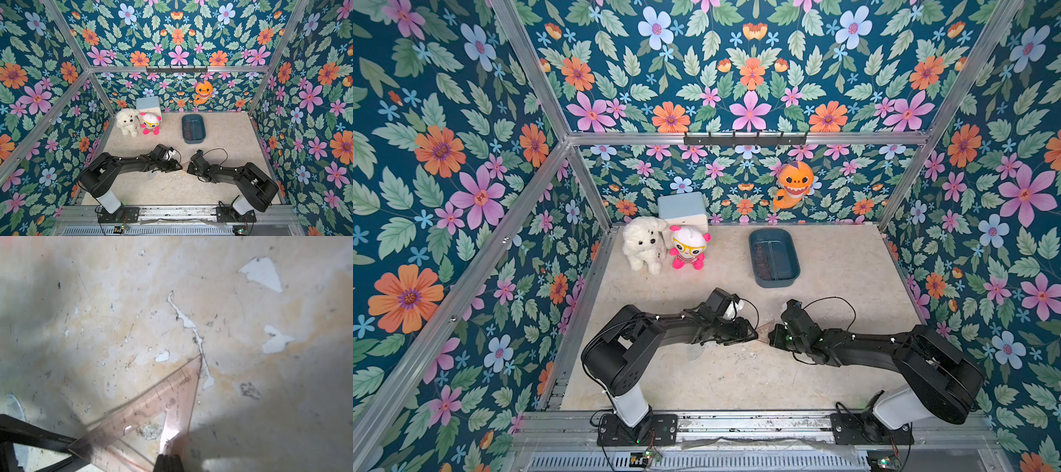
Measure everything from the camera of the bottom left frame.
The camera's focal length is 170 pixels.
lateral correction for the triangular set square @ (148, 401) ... Left.
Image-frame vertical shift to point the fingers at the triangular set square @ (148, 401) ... Up.
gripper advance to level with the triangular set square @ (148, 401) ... 2.2 cm.
